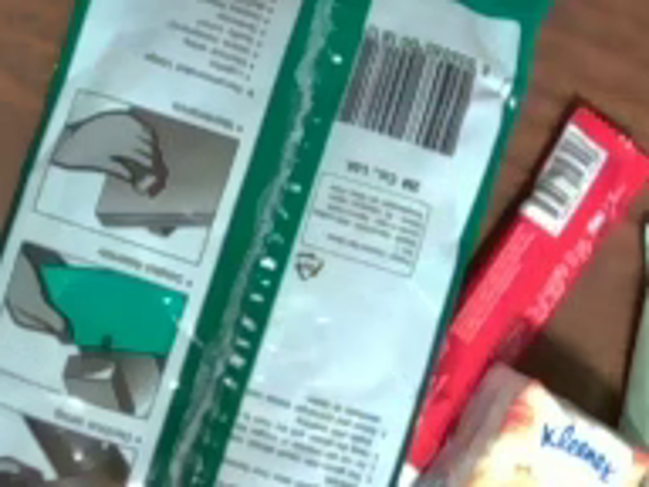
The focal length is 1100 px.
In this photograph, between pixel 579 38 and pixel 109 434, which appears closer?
pixel 109 434

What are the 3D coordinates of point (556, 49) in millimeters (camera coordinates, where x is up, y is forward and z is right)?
(63, 361, 73)

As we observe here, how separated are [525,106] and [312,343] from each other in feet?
0.341

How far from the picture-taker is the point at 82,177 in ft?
1.034

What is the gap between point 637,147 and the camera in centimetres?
36.3

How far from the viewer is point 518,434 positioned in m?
0.329

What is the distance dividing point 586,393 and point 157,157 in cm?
15.9

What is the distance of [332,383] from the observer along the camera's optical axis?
330mm

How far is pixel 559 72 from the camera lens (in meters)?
0.362

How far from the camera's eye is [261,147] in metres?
0.324

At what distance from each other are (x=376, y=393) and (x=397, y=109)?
8.4cm

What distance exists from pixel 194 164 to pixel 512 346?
115mm

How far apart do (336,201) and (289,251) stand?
0.020 metres

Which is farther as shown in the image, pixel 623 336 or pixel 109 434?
pixel 623 336

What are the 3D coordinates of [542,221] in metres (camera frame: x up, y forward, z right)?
(0.007, 0.351, 0.066)

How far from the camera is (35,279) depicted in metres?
0.314

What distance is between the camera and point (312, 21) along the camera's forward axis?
32.6 centimetres

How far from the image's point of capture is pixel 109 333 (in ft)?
1.042

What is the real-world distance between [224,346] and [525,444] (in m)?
0.090

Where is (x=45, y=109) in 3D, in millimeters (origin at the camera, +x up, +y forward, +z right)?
(40, 318, -83)

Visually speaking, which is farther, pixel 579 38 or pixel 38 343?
pixel 579 38
